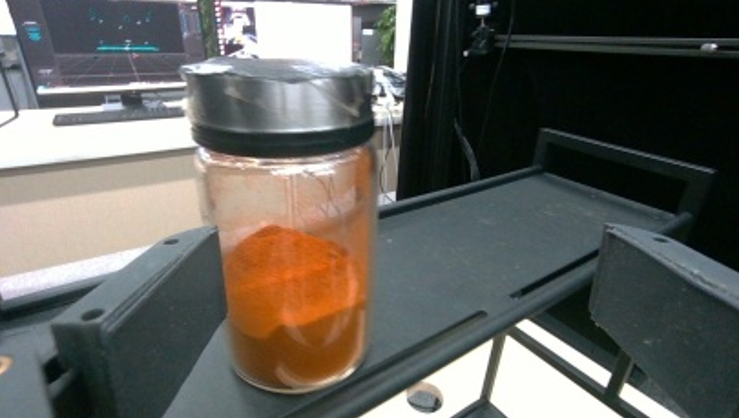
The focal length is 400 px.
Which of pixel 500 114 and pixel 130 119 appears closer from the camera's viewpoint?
pixel 500 114

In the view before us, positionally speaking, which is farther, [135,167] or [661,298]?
[135,167]

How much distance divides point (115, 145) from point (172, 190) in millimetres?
228

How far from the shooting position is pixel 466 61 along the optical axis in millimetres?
1219

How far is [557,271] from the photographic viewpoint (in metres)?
0.224

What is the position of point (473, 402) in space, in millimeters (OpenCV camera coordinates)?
(131, 243, 493)

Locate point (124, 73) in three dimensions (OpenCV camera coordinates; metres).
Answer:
(-1.251, -0.691, 2.037)

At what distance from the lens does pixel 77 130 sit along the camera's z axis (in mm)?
1387

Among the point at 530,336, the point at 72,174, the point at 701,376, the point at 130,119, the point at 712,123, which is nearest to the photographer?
the point at 701,376

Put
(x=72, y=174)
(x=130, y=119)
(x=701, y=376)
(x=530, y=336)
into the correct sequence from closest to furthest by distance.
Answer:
(x=701, y=376) < (x=530, y=336) < (x=72, y=174) < (x=130, y=119)

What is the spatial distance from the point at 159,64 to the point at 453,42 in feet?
5.562

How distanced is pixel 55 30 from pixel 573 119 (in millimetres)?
2215

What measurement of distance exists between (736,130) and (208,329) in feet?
3.576

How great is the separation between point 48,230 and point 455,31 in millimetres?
1357

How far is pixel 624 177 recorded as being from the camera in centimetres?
100.2

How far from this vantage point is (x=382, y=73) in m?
1.898

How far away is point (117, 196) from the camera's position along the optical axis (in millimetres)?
1290

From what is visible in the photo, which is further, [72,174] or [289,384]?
[72,174]

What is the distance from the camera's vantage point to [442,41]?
1.135m

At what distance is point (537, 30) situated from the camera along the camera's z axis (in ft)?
3.497

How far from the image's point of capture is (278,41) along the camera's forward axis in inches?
67.20

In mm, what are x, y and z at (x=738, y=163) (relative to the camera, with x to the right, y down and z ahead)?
(775, -96, 816)

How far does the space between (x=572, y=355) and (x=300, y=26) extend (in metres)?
1.617
